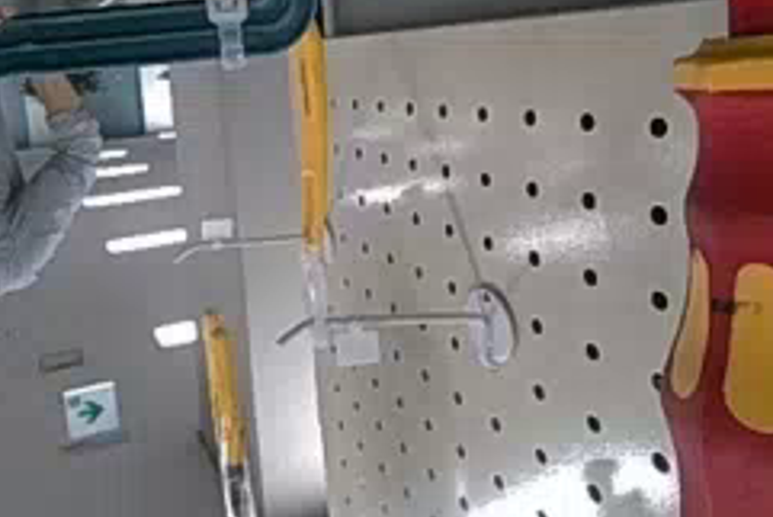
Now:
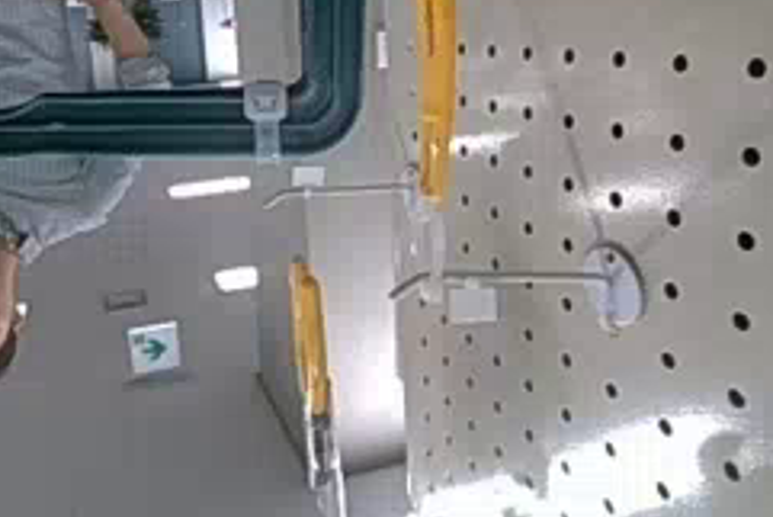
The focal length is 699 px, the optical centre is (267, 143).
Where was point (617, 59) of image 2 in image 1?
[481, 114]
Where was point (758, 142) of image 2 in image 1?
[593, 188]
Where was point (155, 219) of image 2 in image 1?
[92, 275]
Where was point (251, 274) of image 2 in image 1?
[190, 328]
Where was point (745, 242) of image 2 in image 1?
[590, 278]
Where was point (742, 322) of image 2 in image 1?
[593, 353]
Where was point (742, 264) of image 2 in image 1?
[589, 300]
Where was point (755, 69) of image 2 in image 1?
[586, 122]
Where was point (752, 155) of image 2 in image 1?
[589, 200]
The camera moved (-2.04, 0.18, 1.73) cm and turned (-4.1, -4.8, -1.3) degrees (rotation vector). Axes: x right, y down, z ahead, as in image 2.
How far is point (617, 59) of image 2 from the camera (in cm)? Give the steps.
Same point in image 1: (481, 114)
Lens distortion: small
Without the rotation = (481, 114) rotated by (4.1, 4.8, 1.3) degrees = (549, 68)
Parallax in x = 549 - 617 = -68 px
Pixels from centre = 549 - 267 = 282 px
Depth = (focal length * move right - pixels from centre * move ahead) / parallax = (699 * (-2.04) - 282 * 1.73) / (-68) = (-1425.96 - 487.86) / (-68) = -1913.82 / (-68) = 28.1 cm
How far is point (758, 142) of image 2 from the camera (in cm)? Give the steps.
Same point in image 1: (593, 188)
Lens distortion: small
Without the rotation = (593, 188) rotated by (4.1, 4.8, 1.3) degrees = (666, 147)
Parallax in x = 666 - 758 = -92 px
Pixels from centre = 666 - 267 = 399 px
Depth = (focal length * move right - pixels from centre * move ahead) / parallax = (699 * (-2.04) - 399 * 1.73) / (-92) = (-1425.96 - 690.27) / (-92) = -2116.23 / (-92) = 23.0 cm
